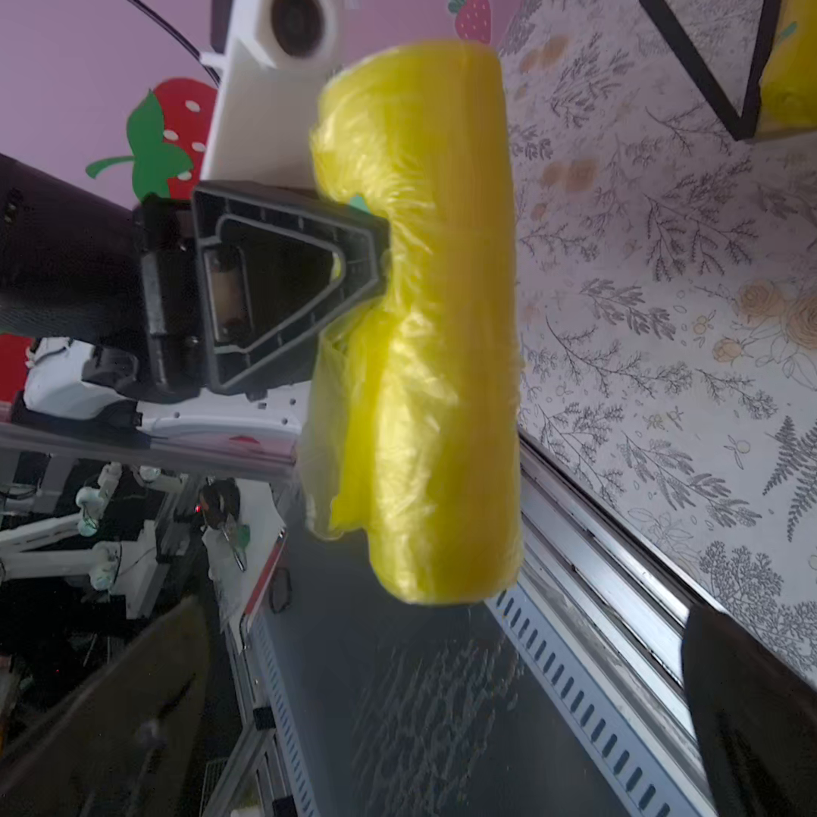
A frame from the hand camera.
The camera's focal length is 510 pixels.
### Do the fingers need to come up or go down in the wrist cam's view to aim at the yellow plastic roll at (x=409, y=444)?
up

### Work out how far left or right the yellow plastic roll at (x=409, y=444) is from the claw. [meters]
left: 0.008

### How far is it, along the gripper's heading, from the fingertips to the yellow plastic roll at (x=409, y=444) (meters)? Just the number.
0.043

